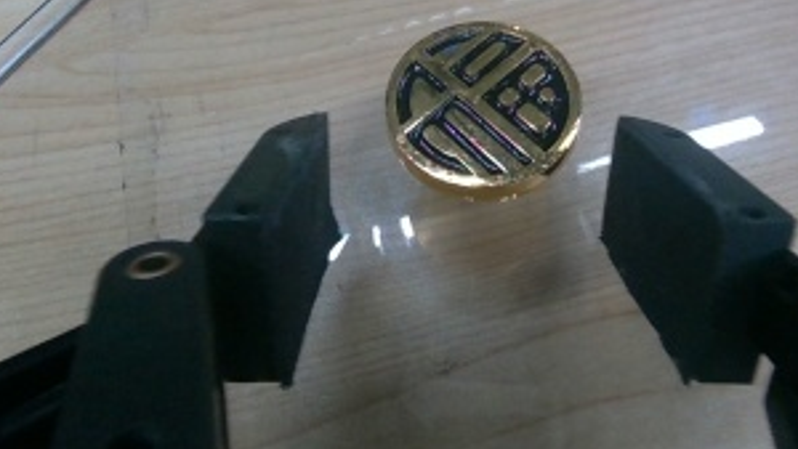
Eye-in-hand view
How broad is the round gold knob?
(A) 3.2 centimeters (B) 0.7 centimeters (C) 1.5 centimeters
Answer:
(A) 3.2 centimeters
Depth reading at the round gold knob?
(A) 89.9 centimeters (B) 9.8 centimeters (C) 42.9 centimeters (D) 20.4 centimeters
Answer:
(B) 9.8 centimeters
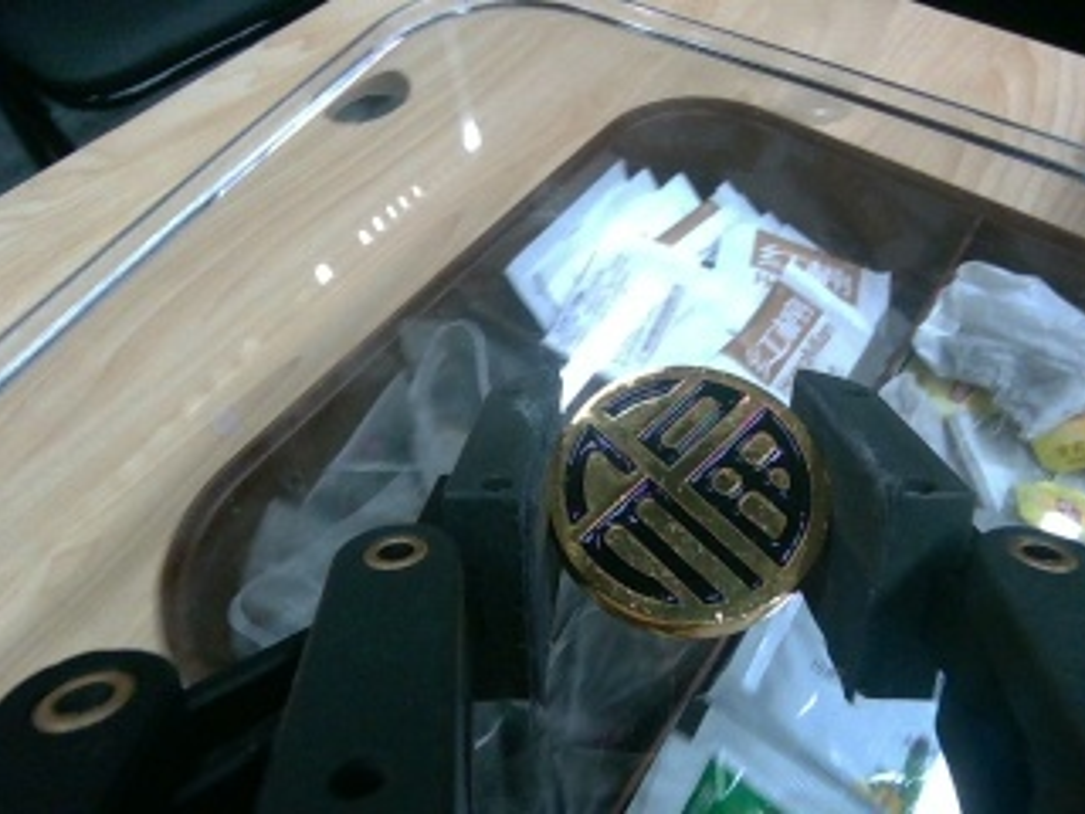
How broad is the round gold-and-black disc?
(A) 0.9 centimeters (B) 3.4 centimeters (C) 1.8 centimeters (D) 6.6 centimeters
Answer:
(B) 3.4 centimeters
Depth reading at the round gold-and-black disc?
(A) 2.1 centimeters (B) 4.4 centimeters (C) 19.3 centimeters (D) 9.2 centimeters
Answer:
(D) 9.2 centimeters
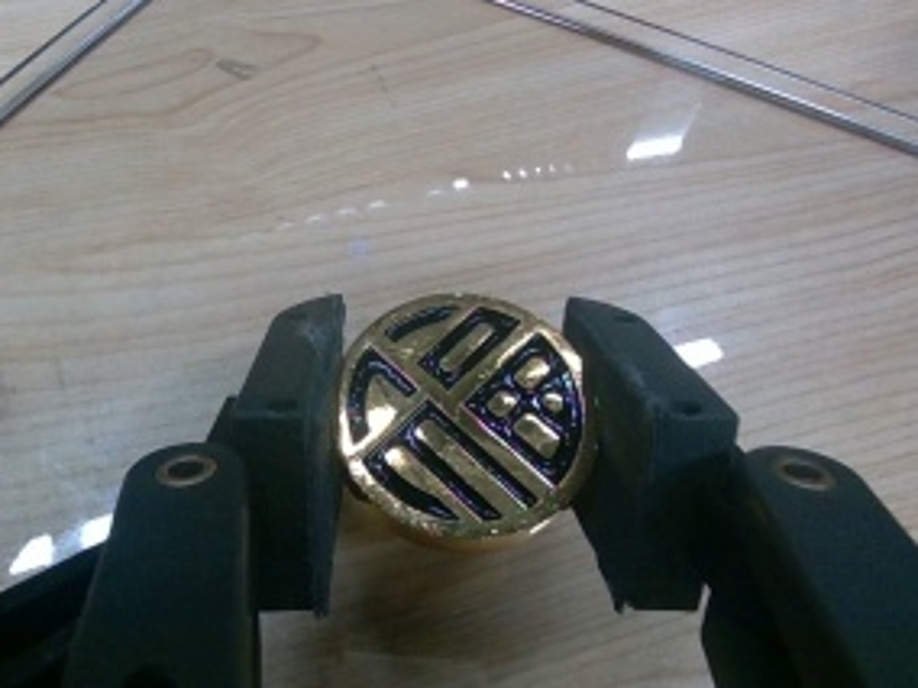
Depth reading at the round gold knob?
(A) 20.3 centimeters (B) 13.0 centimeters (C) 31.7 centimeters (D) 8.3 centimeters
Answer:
(D) 8.3 centimeters
